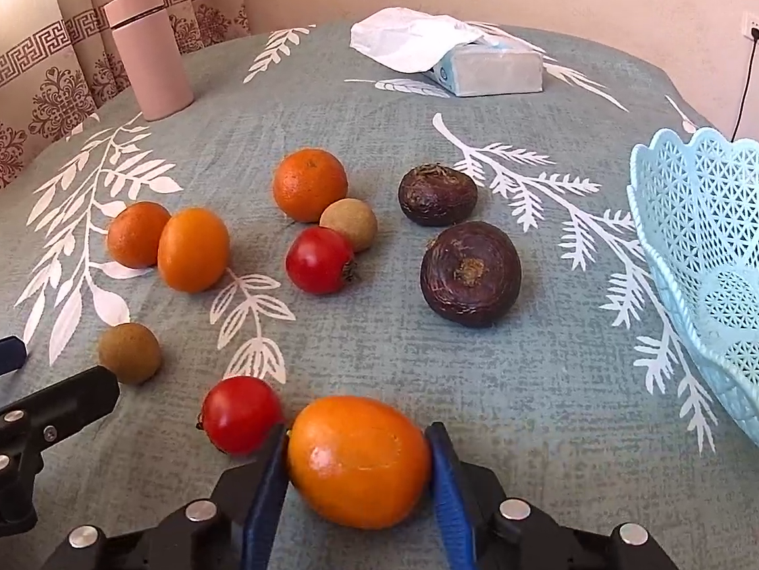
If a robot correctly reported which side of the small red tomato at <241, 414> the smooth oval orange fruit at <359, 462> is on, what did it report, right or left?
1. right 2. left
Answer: 1
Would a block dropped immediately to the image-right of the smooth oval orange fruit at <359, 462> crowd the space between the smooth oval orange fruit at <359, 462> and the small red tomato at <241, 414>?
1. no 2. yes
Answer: 1
